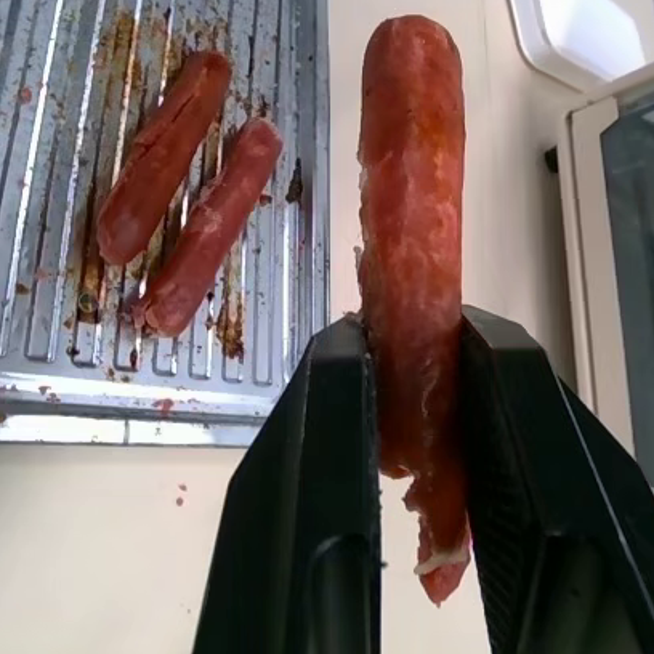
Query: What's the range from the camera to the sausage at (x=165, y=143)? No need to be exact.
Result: 8 inches from the camera.
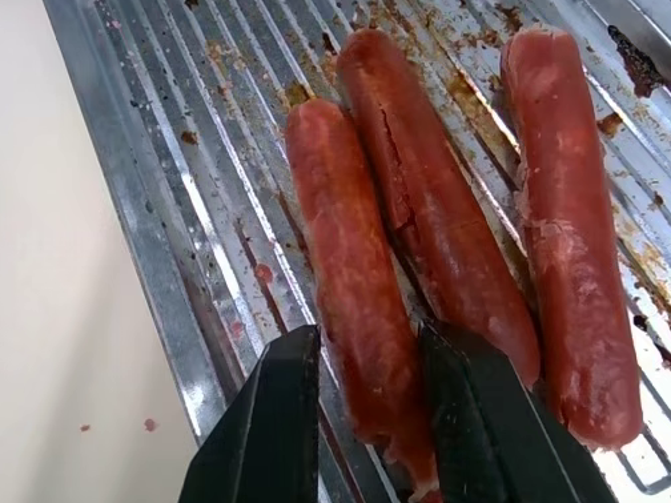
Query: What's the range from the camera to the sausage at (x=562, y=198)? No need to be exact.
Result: 4 inches from the camera.
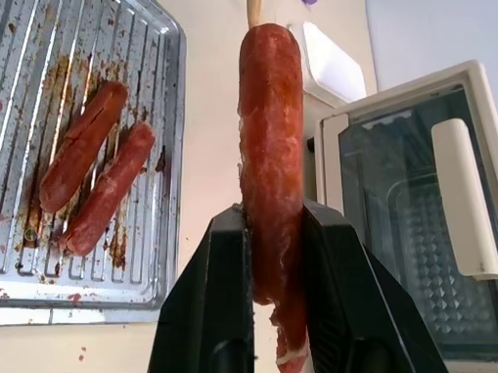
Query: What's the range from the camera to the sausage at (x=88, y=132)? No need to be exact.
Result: 8 inches from the camera.
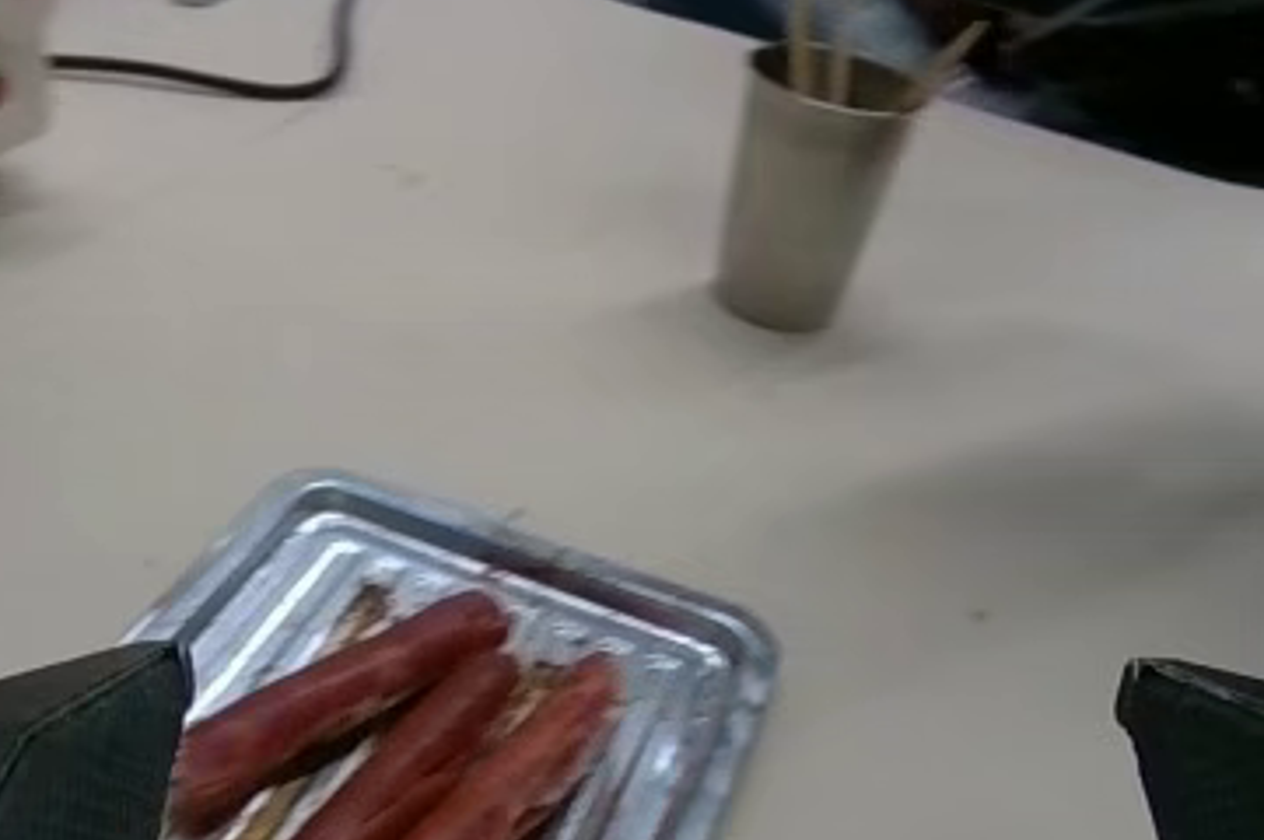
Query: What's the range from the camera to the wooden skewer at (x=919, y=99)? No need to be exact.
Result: 17 inches from the camera.
